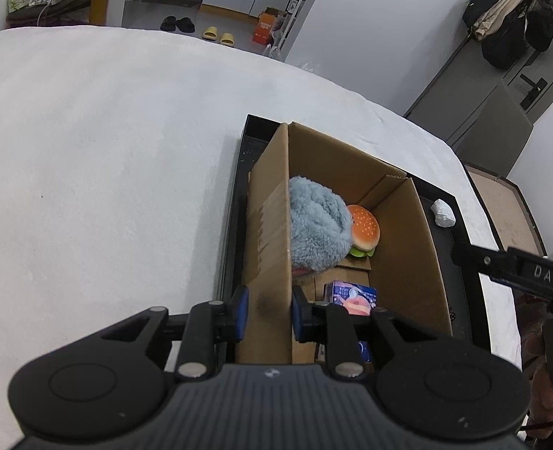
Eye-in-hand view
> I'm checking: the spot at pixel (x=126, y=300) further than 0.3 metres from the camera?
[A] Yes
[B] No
B
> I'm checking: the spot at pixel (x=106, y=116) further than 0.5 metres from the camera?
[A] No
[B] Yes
A
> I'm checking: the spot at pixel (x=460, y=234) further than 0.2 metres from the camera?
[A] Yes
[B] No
A
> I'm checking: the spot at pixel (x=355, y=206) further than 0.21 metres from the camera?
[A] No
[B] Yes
B
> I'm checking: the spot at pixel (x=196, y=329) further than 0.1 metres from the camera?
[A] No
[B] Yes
A
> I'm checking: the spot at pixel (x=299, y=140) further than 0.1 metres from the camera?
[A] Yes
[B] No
A
